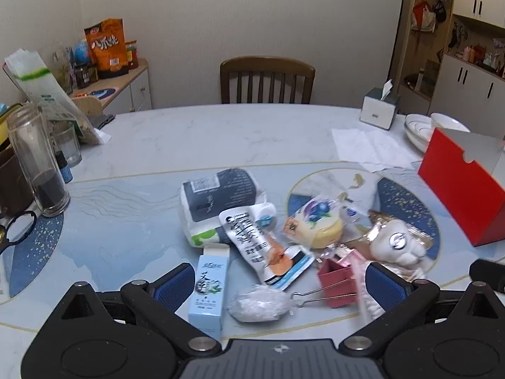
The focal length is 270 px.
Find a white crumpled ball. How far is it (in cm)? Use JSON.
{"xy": [258, 302], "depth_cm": 23.0}
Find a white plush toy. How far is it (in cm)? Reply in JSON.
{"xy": [396, 247], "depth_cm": 25.8}
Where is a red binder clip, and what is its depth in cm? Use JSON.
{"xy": [335, 280], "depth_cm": 24.6}
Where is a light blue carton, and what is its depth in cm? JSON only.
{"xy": [209, 290], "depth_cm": 24.2}
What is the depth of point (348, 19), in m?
1.09
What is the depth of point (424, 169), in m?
0.47
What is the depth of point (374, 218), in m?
0.32
